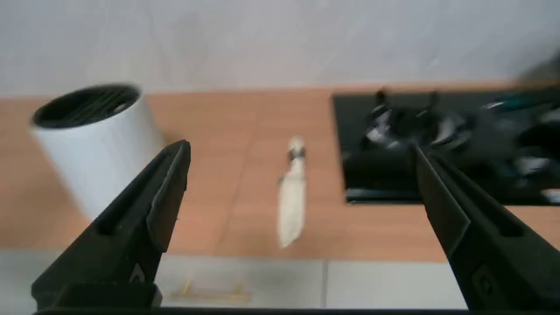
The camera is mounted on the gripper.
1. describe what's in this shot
A blurry wrist-camera view of a wooden countertop with a black hob on the right, a white round container with a dark opening on the left and a slim pale object between them, with dark gripper fingers at the lower edges.
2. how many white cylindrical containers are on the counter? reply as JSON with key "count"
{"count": 1}
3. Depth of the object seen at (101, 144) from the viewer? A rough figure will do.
The scene depth at the object seen at (101, 144) is 37 cm.
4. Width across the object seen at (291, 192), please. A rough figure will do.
To grasp the object seen at (291, 192), the gripper must open about 5 cm.
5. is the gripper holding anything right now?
No, it's empty.
